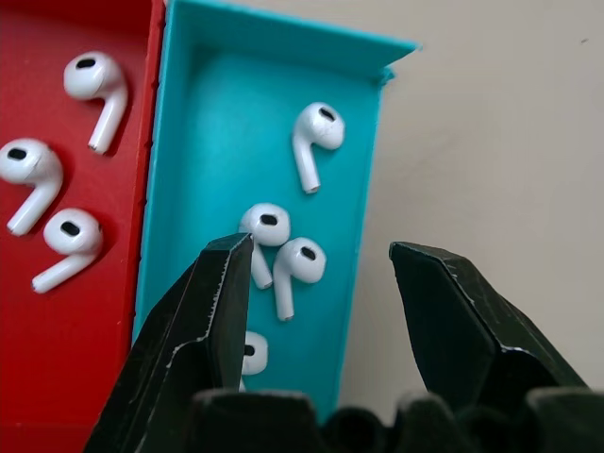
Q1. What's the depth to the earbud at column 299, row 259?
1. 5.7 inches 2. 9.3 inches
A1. 1.

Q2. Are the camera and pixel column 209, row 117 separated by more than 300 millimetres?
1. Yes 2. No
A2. 2.

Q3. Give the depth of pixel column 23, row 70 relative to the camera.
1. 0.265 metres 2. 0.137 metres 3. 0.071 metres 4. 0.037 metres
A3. 2.

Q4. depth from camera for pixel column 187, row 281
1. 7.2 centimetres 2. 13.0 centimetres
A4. 1.

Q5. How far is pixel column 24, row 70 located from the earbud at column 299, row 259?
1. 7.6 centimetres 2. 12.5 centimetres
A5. 2.

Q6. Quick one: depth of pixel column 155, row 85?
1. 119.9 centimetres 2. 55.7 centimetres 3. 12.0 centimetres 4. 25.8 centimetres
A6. 3.

